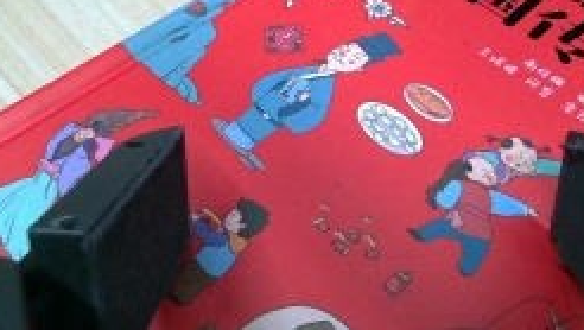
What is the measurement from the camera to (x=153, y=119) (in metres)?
0.12

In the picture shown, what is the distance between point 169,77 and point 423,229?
0.07m

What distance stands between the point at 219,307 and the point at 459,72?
0.254 feet

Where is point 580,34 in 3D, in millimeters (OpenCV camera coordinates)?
(76, -34, 128)

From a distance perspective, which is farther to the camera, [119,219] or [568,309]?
[568,309]

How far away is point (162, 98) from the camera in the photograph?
0.12 metres

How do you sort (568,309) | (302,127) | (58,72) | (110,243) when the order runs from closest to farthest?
(110,243)
(568,309)
(302,127)
(58,72)

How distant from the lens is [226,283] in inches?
3.95

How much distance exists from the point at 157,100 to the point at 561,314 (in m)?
0.10

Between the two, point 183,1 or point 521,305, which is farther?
point 183,1

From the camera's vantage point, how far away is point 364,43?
0.13m

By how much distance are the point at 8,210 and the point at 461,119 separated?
10.0 cm

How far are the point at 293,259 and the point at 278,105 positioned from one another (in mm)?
38

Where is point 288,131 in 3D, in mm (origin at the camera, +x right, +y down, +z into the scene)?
(-1, -8, 117)

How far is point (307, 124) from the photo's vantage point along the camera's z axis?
118 millimetres

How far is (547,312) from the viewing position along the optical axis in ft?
0.31

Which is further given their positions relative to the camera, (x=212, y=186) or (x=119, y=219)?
(x=212, y=186)

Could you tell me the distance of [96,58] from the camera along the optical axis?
0.432 ft

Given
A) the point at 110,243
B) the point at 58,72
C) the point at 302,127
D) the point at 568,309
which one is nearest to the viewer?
the point at 110,243

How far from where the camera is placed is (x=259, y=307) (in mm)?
98

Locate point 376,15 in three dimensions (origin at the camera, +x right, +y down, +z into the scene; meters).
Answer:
(0.023, -0.040, 0.135)

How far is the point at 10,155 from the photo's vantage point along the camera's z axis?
117mm

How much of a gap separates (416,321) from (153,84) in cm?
8.0
